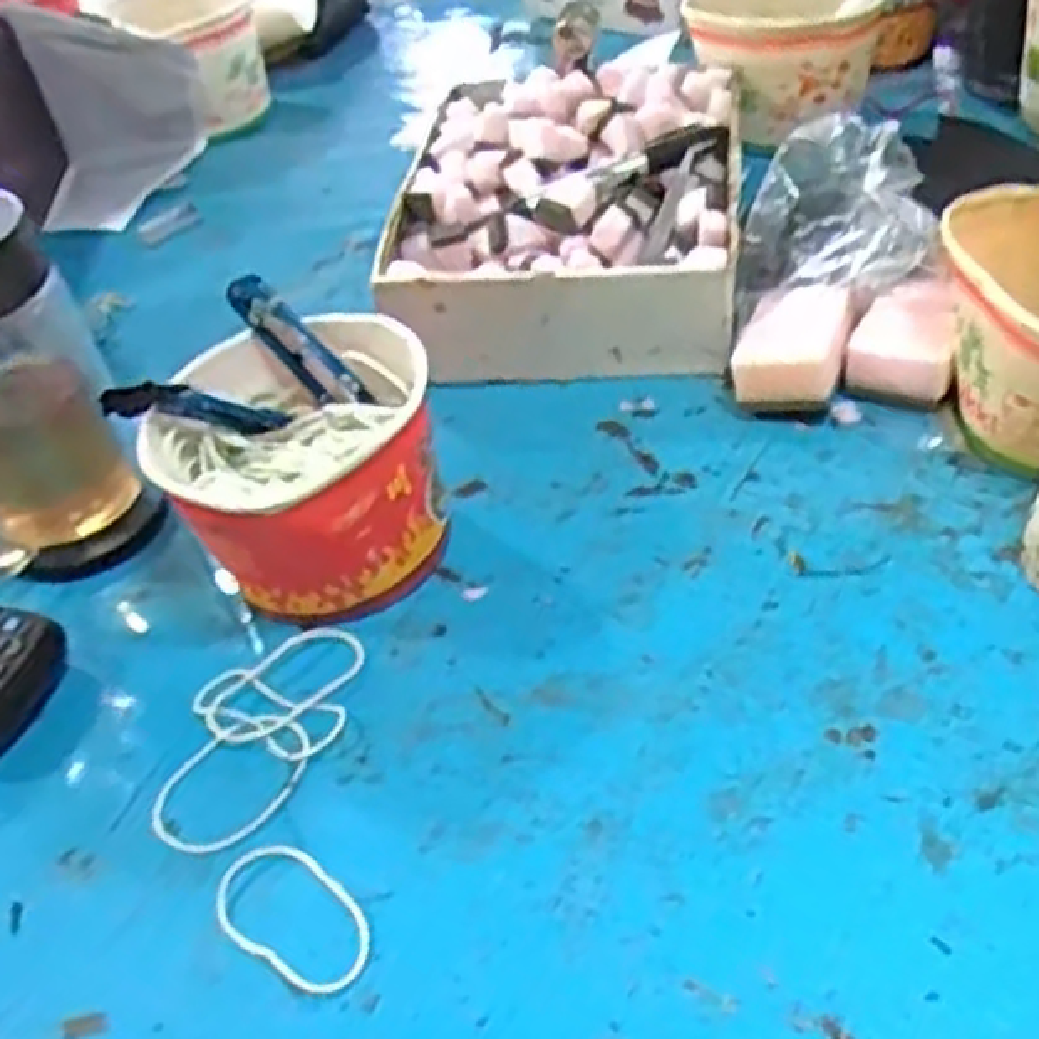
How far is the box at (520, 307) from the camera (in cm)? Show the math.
Edge pixels: (374, 257), (739, 254)
Physical size ≈ 21.0 cm
Size in the image = √((739 − 374)² + (257 − 254)²) = 365 px
Focal length ≈ 1180 px
Distance = focal length × physical size / size in the image = 1180 × 21.0 / 365 = 67.9 cm
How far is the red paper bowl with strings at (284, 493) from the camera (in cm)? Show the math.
Edge pixels: (139, 463), (435, 463)
Physical size ≈ 12.7 cm
Size in the image = 435 − 139 = 296 px
Distance = focal length × physical size / size in the image = 1180 × 12.7 / 296 = 50.6 cm
